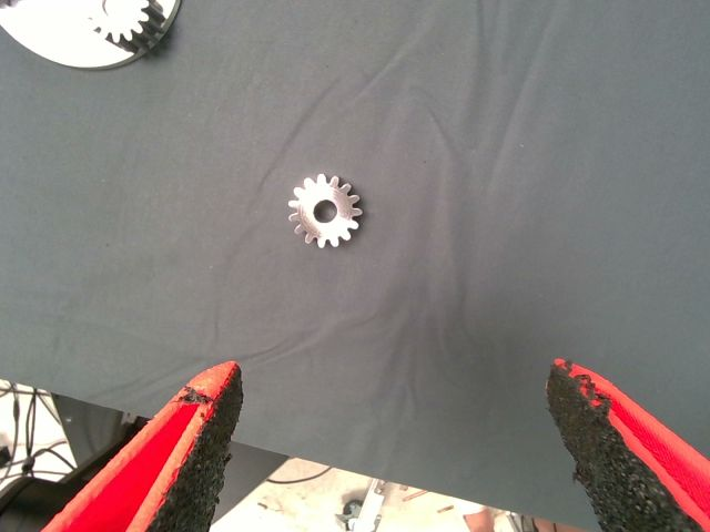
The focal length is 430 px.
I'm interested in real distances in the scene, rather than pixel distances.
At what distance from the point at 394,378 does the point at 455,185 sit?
162mm

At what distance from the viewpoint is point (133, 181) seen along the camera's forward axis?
1.031 feet

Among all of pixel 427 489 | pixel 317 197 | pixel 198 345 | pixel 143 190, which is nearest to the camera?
pixel 317 197

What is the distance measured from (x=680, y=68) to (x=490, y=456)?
0.342 metres

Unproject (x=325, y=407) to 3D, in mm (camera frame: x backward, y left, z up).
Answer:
(-353, 30, -122)

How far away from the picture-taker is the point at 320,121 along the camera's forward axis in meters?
0.313

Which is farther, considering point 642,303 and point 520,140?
point 642,303

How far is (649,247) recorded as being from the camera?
0.340m

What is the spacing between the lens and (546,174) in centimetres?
32.8

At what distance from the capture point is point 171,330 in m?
0.335

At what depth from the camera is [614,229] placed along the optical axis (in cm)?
33.6

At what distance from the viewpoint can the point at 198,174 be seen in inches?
12.42

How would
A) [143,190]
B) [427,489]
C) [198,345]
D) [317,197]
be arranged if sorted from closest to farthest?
[317,197], [143,190], [198,345], [427,489]

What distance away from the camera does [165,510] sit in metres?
0.063

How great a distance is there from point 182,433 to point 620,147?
0.362m

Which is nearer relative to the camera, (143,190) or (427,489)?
(143,190)

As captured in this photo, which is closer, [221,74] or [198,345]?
[221,74]

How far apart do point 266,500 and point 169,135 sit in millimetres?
1485

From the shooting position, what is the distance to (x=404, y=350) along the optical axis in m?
0.345

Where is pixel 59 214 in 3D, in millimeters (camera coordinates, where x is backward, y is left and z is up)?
(-316, 227, 34)

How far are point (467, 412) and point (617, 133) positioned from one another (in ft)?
0.828

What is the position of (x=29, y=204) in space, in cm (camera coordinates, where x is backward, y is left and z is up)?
(-31.4, 24.8, 4.1)

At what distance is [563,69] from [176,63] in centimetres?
28.3
